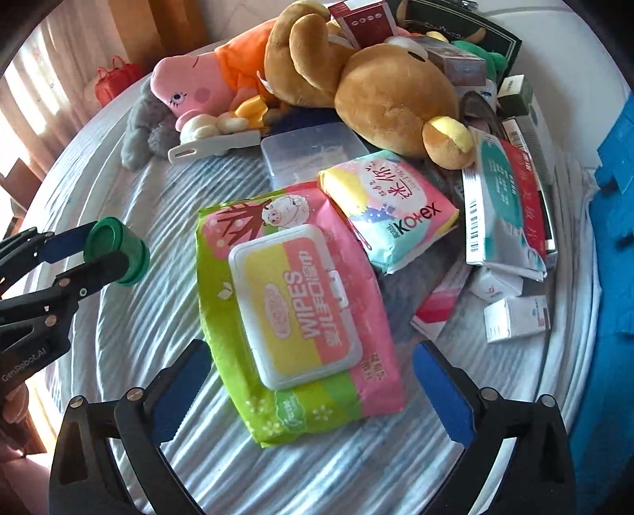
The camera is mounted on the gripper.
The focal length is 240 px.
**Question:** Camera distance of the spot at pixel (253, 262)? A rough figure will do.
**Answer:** Maybe 147 millimetres.

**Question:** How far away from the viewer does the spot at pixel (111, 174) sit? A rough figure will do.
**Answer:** Somewhere near 246 millimetres.

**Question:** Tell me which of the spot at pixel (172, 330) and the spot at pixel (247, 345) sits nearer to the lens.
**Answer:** Closer: the spot at pixel (247, 345)

